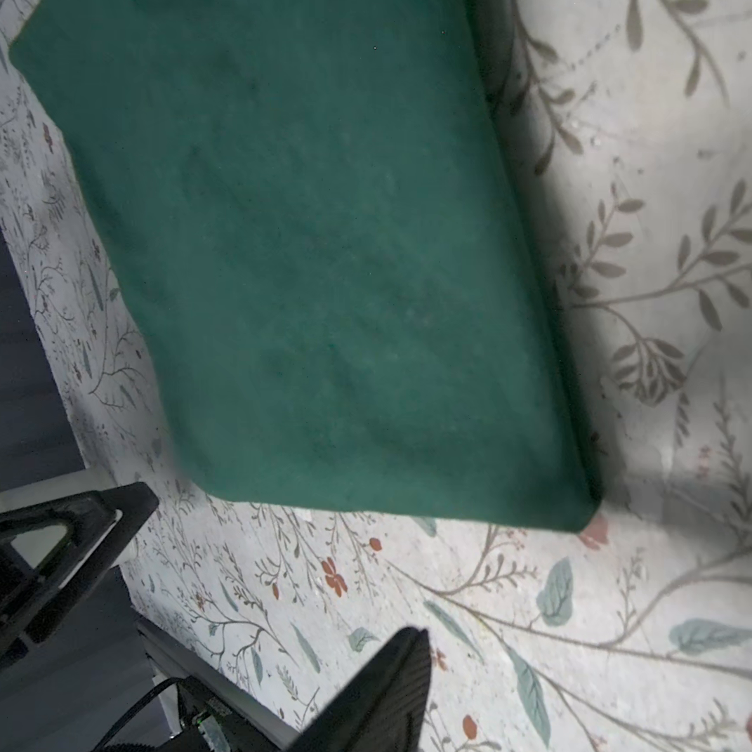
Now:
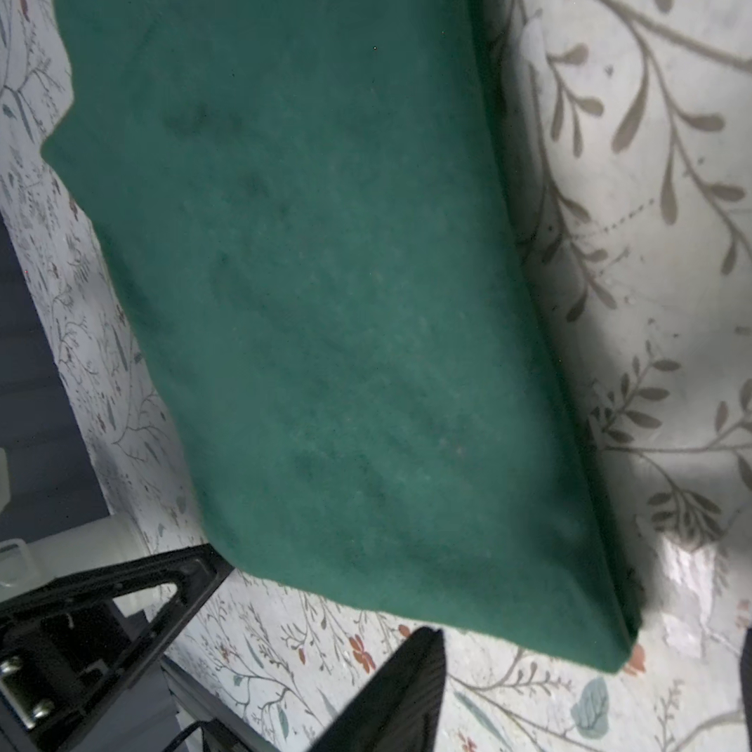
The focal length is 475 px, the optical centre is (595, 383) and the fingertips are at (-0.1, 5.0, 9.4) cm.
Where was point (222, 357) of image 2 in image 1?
[195, 256]
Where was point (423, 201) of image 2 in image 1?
[385, 25]
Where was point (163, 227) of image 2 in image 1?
[135, 121]
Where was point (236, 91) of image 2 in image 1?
out of view
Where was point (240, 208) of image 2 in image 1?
[209, 89]
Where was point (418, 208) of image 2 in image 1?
[381, 35]
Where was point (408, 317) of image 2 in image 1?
[374, 177]
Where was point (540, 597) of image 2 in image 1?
[503, 465]
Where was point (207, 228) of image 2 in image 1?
[177, 119]
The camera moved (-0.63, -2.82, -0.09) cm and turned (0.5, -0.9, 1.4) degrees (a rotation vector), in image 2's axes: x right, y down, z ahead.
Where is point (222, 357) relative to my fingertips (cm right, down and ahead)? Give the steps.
In image 1: (195, 256)
Lens distortion: small
Without the rotation = (195, 256) rotated by (-0.5, 0.9, -1.4) degrees = (206, 272)
Disparity in y = 272 - 357 = -85 px
Pixels from centre = 272 - 383 = -111 px
Depth = (focal length · move down - pixels from centre · move ahead) / disparity = (475 · (-2.82) - (-111) · (-0.09)) / (-85) = (-1339.5 - 9.99) / (-85) = -1349.49 / (-85) = 15.9 cm
Right of the camera = (x - centre x) · depth / focal length = (222 - 595) · 15.9 / 475 = -12.5 cm
Down from the camera = (y - centre y) · depth / focal length = (357 - 383) · 15.9 / 475 = -0.9 cm
From the fingertips = (right, down, depth) - fingertips = (-12.5, -0.9, 15.9) - (-0.1, 5.0, 9.4) = (-12.4, -5.9, 6.5) cm
If I closed now, would that point be between the fingertips? no
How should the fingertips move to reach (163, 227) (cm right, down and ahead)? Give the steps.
In image 1: (135, 121)
Lens distortion: small
Without the rotation = (135, 121) rotated by (-0.5, 0.9, -1.4) degrees = (145, 141)
Disparity in y = 141 - 227 = -86 px
Pixels from centre = 141 - 383 = -242 px
Depth = (focal length · move down - pixels from centre · move ahead) / disparity = (475 · (-2.82) - (-242) · (-0.09)) / (-86) = (-1339.5 - 21.78) / (-86) = -1361.28 / (-86) = 15.8 cm
Right of the camera ≈ -14.4 cm
Down from the camera ≈ -4.9 cm
From the fingertips = (right, down, depth) - fingertips = (-14.4, -4.9, 15.8) - (-0.1, 5.0, 9.4) = (-14.3, -9.9, 6.4) cm
If I closed now, would that point be between the fingertips? no
